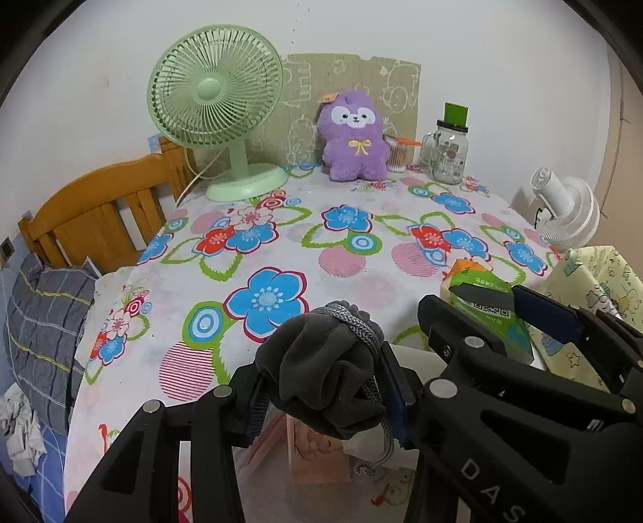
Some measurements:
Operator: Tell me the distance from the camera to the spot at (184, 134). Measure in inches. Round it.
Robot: Around 11 inches
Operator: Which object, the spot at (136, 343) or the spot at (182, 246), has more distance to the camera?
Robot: The spot at (182, 246)
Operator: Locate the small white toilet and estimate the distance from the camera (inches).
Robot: Not in the image
